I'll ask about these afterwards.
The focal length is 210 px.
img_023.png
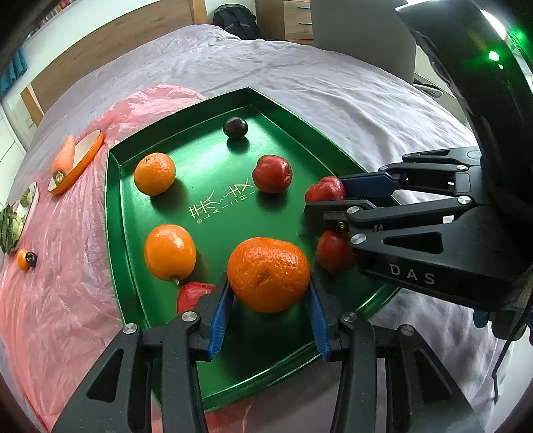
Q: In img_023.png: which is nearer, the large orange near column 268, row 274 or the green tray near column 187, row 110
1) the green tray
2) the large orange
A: 2) the large orange
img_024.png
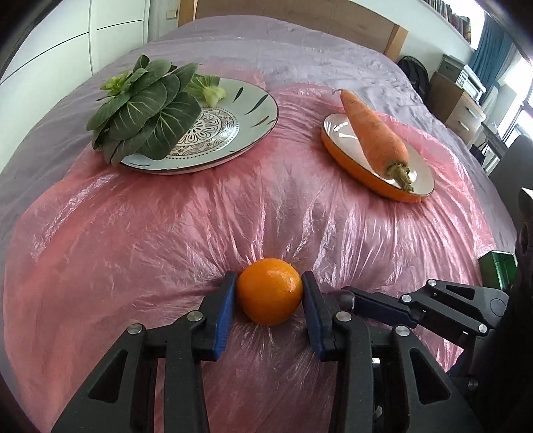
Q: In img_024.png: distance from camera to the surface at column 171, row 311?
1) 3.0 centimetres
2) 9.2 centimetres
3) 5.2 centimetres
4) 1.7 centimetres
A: 2) 9.2 centimetres
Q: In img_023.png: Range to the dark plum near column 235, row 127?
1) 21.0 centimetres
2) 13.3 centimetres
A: 1) 21.0 centimetres
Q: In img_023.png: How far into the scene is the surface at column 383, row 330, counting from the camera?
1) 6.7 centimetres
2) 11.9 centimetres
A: 1) 6.7 centimetres
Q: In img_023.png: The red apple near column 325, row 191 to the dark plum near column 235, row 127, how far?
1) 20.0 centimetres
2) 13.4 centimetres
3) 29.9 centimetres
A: 2) 13.4 centimetres
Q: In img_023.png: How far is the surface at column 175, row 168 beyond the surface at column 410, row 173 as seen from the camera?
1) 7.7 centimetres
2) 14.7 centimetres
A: 1) 7.7 centimetres
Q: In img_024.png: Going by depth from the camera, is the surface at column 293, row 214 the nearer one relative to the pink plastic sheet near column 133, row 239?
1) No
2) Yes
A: 1) No
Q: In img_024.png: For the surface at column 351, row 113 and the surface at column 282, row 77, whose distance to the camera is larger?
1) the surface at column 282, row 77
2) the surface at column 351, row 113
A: 1) the surface at column 282, row 77
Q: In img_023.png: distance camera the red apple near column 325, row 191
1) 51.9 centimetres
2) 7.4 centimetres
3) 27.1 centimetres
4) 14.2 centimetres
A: 4) 14.2 centimetres
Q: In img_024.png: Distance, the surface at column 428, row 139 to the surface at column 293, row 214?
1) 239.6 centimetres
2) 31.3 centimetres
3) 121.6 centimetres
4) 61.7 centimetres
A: 2) 31.3 centimetres
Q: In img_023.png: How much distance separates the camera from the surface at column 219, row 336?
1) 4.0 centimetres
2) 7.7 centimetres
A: 2) 7.7 centimetres
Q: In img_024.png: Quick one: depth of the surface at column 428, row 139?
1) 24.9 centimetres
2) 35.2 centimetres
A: 1) 24.9 centimetres
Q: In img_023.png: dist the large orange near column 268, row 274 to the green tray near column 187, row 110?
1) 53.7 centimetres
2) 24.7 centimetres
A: 2) 24.7 centimetres
